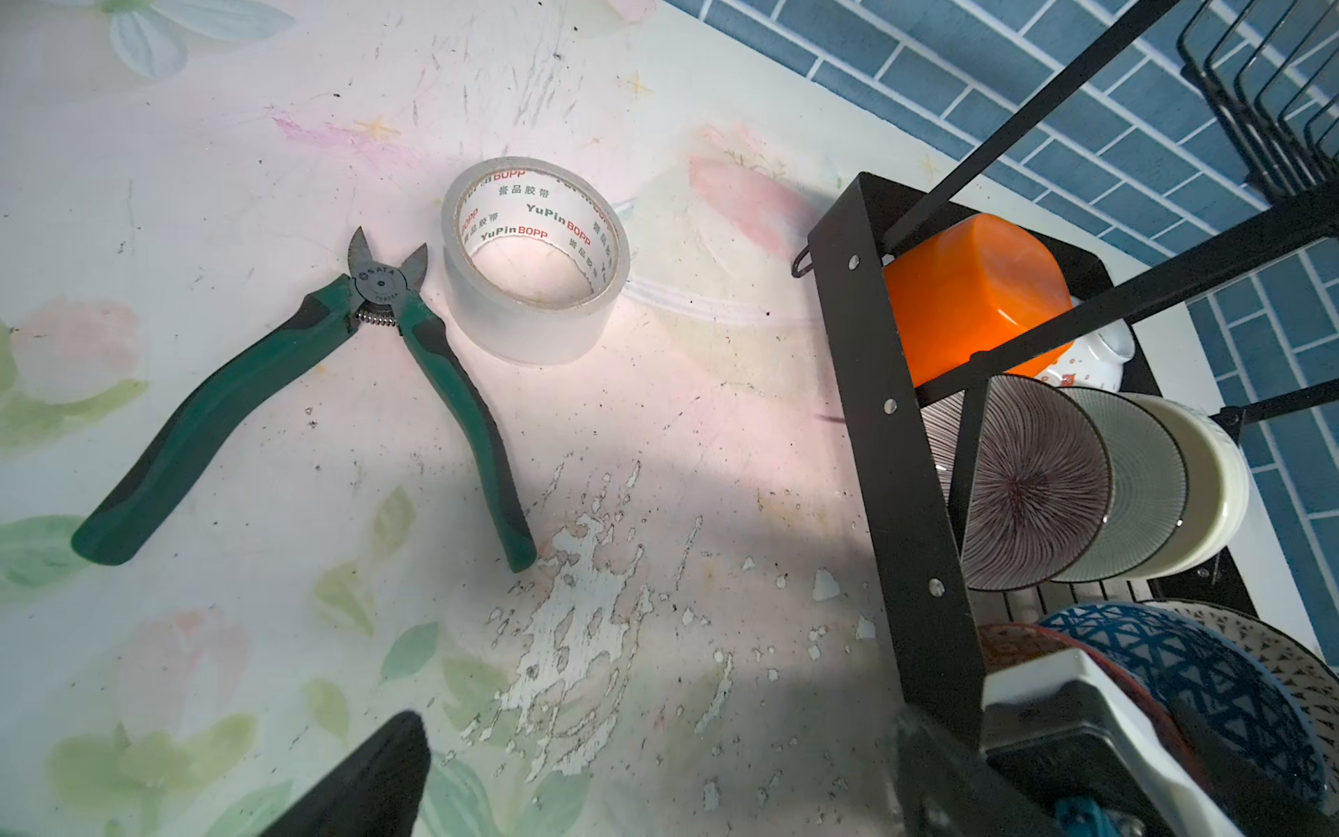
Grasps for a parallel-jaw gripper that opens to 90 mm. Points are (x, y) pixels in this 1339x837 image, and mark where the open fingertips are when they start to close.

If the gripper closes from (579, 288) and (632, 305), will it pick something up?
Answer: Yes

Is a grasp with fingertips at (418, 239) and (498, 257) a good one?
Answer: Yes

